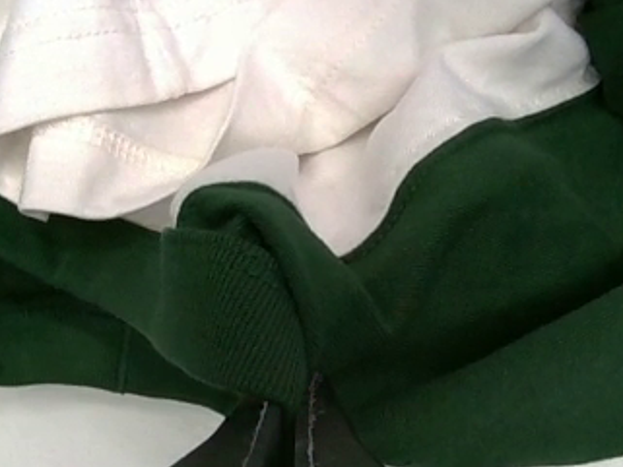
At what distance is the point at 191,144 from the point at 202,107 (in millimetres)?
11

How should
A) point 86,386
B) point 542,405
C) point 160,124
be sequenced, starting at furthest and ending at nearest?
point 86,386, point 160,124, point 542,405

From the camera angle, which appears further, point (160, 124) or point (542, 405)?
point (160, 124)

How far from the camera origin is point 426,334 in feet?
0.638

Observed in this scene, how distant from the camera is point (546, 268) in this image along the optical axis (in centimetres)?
20.4

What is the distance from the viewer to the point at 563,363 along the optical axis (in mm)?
185

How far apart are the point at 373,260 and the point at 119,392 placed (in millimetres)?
105

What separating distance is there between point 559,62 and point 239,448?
6.35 inches

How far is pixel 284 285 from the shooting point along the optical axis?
0.444 feet

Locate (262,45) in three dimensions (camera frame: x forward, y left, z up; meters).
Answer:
(0.216, 0.013, 0.052)

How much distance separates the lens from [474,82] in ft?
0.689

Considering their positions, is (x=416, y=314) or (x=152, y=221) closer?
(x=416, y=314)

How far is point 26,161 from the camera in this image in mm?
199

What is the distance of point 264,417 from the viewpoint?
0.116 m

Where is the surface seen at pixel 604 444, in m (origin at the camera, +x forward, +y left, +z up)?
(0.188, -0.075, -0.054)

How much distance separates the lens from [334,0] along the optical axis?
0.215 m

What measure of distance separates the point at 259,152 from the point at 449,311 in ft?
0.222

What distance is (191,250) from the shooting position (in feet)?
0.446

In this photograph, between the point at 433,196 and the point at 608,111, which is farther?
the point at 608,111

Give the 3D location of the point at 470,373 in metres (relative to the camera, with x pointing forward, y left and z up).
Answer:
(0.192, -0.041, -0.036)

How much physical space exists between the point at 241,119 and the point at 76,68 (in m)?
0.045

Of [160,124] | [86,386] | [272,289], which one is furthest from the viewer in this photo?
[86,386]

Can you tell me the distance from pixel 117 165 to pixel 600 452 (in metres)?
0.146
